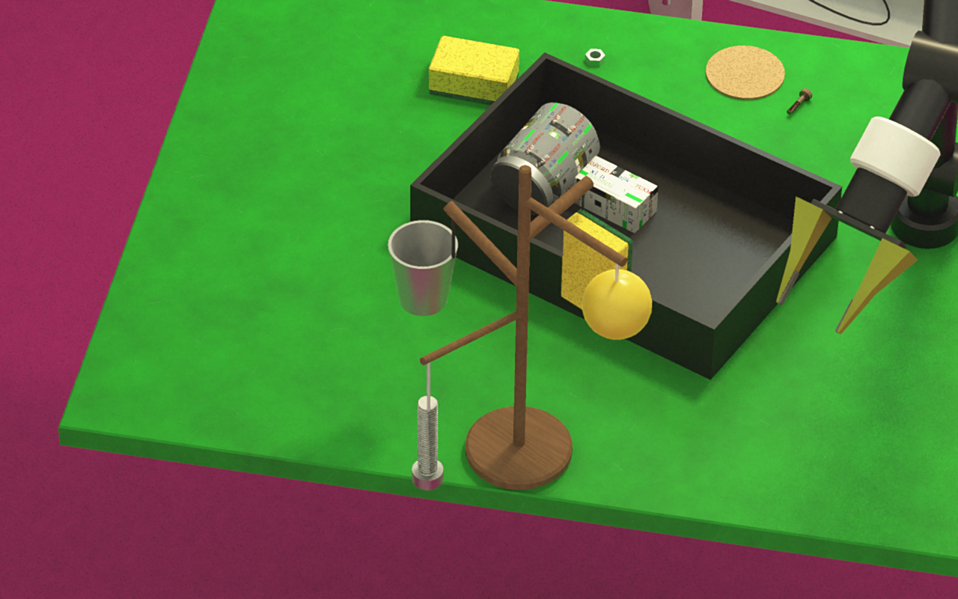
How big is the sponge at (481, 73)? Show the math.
Actual size ≈ 9.8 cm
Endpoints: (430, 64), (516, 79)
Apparent size = √((516 - 430)² + (79 - 64)²) = 87 px
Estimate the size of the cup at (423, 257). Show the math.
Actual size ≈ 9.5 cm
Endpoints: (423, 220), (423, 315)
Apparent size = 315 - 220 = 95 px
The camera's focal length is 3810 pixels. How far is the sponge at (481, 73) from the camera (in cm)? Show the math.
Distance = focal length × actual size / apparent size = 3810 × 9.8 / 87 = 429.2 cm
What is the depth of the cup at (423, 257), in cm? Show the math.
Distance = focal length × actual size / apparent size = 3810 × 9.5 / 95 = 381.0 cm
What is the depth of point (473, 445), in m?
3.877
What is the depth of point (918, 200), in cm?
407.7
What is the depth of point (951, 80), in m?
3.527
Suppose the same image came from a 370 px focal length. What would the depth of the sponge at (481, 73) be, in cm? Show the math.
Distance = focal length × actual size / apparent size = 370 × 9.8 / 87 = 41.7 cm
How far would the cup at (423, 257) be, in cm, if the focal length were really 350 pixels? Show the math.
Distance = focal length × actual size / apparent size = 350 × 9.5 / 95 = 35.0 cm
